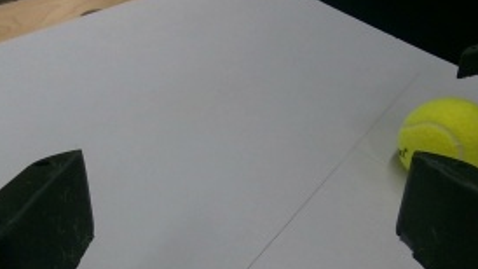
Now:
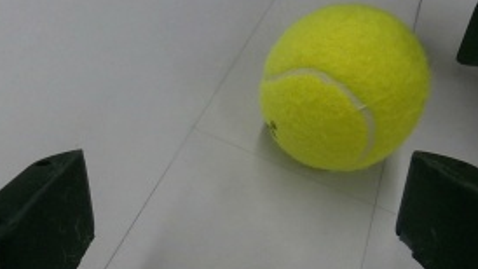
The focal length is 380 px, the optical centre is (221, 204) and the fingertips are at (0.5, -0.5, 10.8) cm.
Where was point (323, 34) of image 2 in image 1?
[443, 108]
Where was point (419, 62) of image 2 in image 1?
out of view
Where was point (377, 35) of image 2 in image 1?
[471, 113]
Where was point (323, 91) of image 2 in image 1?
[439, 134]
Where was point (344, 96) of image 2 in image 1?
[449, 137]
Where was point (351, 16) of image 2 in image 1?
[458, 103]
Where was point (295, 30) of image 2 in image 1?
[427, 104]
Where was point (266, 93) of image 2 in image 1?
[403, 133]
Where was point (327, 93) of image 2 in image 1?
[440, 135]
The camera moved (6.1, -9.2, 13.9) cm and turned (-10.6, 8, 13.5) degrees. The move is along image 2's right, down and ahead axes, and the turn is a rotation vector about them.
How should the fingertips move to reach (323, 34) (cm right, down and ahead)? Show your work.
Same point in image 1: (443, 108)
Lens distortion: small
Without the rotation = (443, 108) rotated by (10.6, -8, -13.5) degrees = (355, -7)
Parallax in y = -7 − 34 = -41 px
Pixels from centre = -7 − 204 = -211 px
Depth = (focal length × move down − pixels from centre × move ahead) ÷ parallax = (380 × (-9.2) − (-211) × 13.9) ÷ (-41) = (-3496 − (-2932.9)) ÷ (-41) = -563.1 ÷ (-41) = 13.7 cm
Right of the camera = (x − centre x) × depth ÷ focal length = (323 − 221) × 13.7 ÷ 380 = 3.7 cm
Down from the camera = (y − centre y) × depth ÷ focal length = (34 − 204) × 13.7 ÷ 380 = -6.1 cm
From the fingertips = (right, down, depth) − fingertips = (3.7, -6.1, 13.7) − (0.5, -0.5, 10.8) = (3.2, -5.6, 2.9) cm
Would closing now pinch that exact spot? no
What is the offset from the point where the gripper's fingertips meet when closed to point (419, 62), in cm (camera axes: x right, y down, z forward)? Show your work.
Same point in image 1: out of view, so can't triangulate
Estimated depth ≈ 13.8 cm
Right of the camera = (x − centre x) × depth ÷ focal length = (419 − 221) × 13.8 ÷ 380 = 7.2 cm
Down from the camera = (y − centre y) × depth ÷ focal length = (62 − 204) × 13.8 ÷ 380 = -5.2 cm
From the fingertips = (right, down, depth) − fingertips = (7.2, -5.2, 13.8) − (0.5, -0.5, 10.8) = (6.7, -4.7, 3.0) cm
Would closing now pinch that exact spot? no
